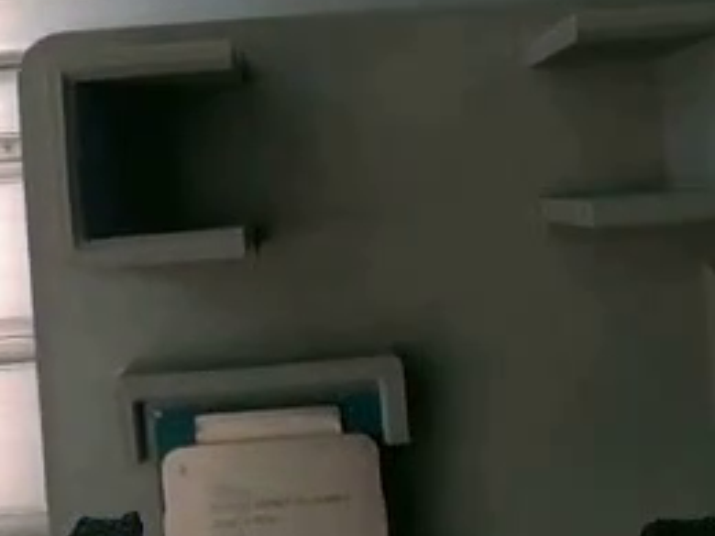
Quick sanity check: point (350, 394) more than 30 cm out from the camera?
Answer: No.
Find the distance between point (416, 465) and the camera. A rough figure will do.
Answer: 23 cm.
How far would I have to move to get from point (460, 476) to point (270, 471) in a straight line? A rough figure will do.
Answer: 4 cm.
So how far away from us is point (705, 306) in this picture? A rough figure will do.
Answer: 23 cm.
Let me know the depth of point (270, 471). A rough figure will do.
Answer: 22 cm.
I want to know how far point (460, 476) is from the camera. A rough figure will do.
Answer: 23 cm.
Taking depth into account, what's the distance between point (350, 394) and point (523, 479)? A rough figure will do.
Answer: 4 cm.
